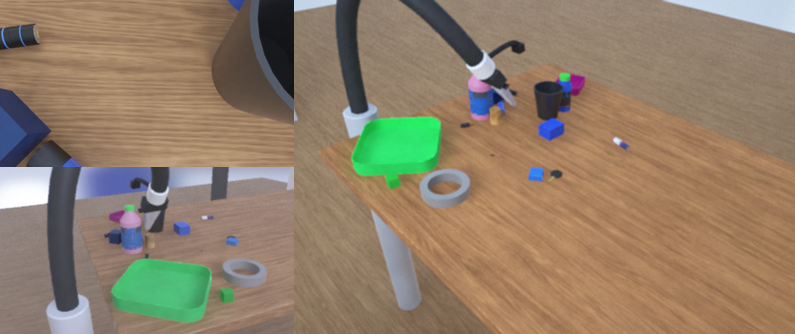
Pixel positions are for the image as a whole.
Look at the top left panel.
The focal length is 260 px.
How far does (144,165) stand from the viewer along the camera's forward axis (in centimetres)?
17.1

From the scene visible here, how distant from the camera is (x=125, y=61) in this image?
0.593 feet

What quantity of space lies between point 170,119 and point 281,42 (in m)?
0.095

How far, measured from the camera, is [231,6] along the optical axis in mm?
190

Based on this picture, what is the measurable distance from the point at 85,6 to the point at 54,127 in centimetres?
8.8

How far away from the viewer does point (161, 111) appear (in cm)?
17.7

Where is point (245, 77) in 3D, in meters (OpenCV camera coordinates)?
(0.043, -0.002, 0.112)

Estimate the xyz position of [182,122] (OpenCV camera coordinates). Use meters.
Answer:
(0.024, 0.027, 0.177)

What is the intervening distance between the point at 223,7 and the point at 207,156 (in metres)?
0.108

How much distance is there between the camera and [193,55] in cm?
18.4

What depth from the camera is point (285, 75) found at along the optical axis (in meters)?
0.180

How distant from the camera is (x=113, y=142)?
173 mm

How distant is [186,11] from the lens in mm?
188

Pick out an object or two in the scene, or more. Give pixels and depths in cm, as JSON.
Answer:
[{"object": "cup", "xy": [293, 48], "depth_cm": 17.5}]
